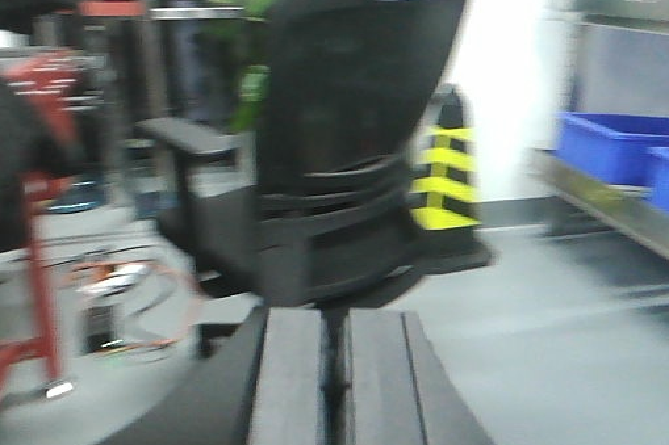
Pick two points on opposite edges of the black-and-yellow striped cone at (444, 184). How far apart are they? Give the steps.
True span: about 49.4 cm
Edges: (436, 126), (458, 270)
Apparent span = sqrt((458 - 436)^2 + (270 - 126)^2) = 146 px
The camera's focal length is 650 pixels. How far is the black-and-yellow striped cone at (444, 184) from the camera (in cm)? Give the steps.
Distance from the camera = focal length * true span / apparent span = 650 * 49.4 / 146 = 219.9 cm
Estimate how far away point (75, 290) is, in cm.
203.3
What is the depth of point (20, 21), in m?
1.600
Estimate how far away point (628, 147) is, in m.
1.833
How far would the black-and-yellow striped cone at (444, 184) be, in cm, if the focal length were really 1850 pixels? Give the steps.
Distance from the camera = focal length * true span / apparent span = 1850 * 49.4 / 146 = 626.0 cm
